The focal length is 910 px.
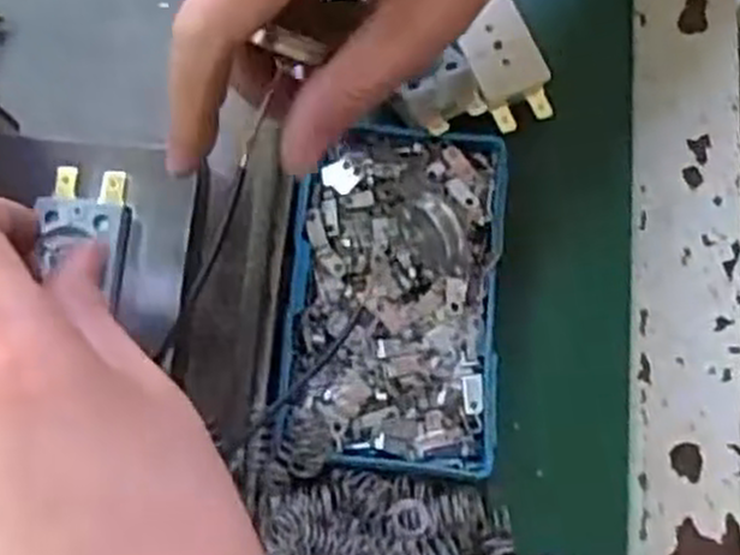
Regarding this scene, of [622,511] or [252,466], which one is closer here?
[252,466]

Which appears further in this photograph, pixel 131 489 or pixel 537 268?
pixel 537 268

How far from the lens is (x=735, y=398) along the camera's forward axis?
1.084 feet

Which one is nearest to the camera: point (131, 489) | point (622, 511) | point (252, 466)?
point (131, 489)

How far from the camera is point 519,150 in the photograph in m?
0.329

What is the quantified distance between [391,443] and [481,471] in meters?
0.030

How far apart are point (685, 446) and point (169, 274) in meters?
0.186

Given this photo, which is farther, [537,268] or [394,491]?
[537,268]

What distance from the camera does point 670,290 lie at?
33.6cm

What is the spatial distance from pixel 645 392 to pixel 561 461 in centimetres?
3.8

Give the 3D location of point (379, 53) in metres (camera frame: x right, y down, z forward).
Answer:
(0.002, -0.059, 0.235)

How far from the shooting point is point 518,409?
1.073ft

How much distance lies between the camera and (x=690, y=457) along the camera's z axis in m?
0.328

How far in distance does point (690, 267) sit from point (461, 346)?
92mm

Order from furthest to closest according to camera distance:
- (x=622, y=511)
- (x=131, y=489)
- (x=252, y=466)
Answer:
(x=622, y=511) → (x=252, y=466) → (x=131, y=489)

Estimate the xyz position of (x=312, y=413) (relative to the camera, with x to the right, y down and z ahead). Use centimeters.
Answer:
(-1.9, 4.3, 30.2)

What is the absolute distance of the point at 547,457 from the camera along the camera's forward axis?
0.327m

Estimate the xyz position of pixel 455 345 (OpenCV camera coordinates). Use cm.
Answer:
(2.8, 2.2, 31.3)

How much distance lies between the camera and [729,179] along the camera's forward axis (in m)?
0.343

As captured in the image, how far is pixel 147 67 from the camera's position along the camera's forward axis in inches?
11.98

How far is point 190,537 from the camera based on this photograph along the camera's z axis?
178mm

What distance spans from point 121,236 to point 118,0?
0.095 metres

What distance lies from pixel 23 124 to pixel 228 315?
0.314ft
